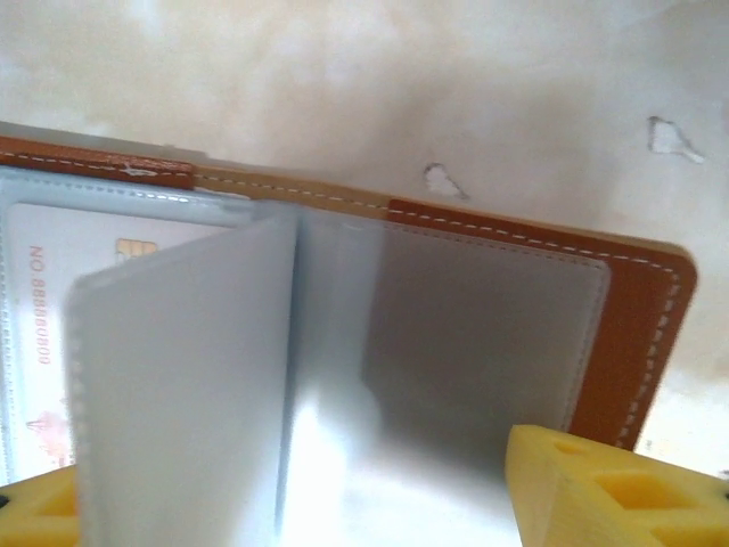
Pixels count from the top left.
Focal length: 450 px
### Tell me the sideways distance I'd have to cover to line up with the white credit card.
From here, 66 mm to the left.

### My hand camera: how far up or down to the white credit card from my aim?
38 mm up in the tool frame.

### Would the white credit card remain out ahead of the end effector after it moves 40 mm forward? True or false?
false

